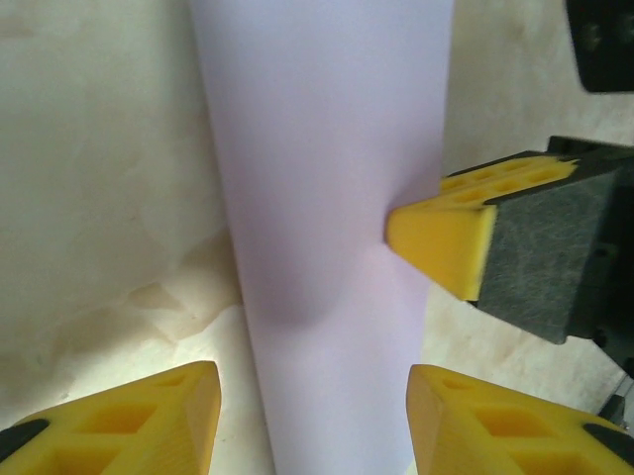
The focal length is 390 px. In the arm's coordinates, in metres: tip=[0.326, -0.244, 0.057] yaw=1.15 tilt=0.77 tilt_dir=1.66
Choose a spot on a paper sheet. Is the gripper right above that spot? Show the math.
Paper sheet: pixel (327, 89)
Spot straight below the gripper: (229, 335)
Error right in the image ~ 0.024 m
Error up in the image ~ 0.076 m
Image right, in the arm's axes = (cos(yaw), sin(yaw)) = (cos(1.15), sin(1.15)) = (0.408, 0.913)
Image up, in the arm's axes = (-sin(yaw), cos(yaw)) = (-0.913, 0.408)
Move = error right * image right + error up * image up = 0.024 * (0.408, 0.913) + 0.076 * (-0.913, 0.408) = (-0.060, 0.053) m
Goal = tip + move = (0.326, -0.244) + (-0.060, 0.053) = (0.266, -0.191) m
Distance to move = sqrt((-0.060)**2 + 0.053**2) = 0.080 m
Lined up (within 0.02 m)? 0.080 >= 0.02, so no
